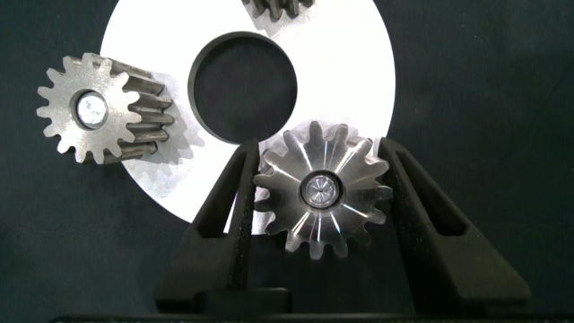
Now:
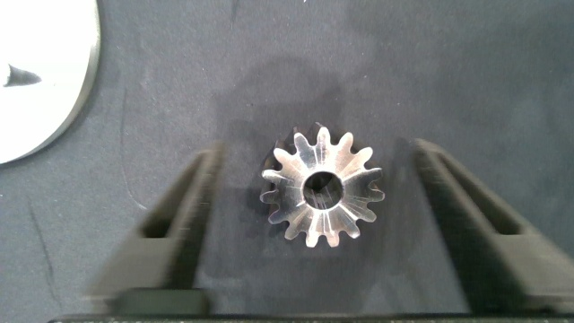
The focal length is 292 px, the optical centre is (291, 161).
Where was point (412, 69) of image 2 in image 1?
out of view
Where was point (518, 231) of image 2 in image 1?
on the gripper
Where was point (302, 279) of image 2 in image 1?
out of view
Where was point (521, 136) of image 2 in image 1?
out of view
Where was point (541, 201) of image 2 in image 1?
out of view
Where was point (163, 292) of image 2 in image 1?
on the gripper
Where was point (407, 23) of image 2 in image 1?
out of view
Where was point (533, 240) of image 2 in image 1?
on the gripper
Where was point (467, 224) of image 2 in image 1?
on the gripper
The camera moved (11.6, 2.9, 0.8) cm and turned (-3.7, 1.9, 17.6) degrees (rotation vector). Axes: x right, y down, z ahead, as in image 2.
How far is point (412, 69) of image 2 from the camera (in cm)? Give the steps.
Match in image 1: out of view, so can't triangulate
Depth ≈ 13.4 cm
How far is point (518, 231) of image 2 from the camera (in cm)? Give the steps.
Match in image 1: it moves with the camera, so can't triangulate
Depth ≈ 7.8 cm
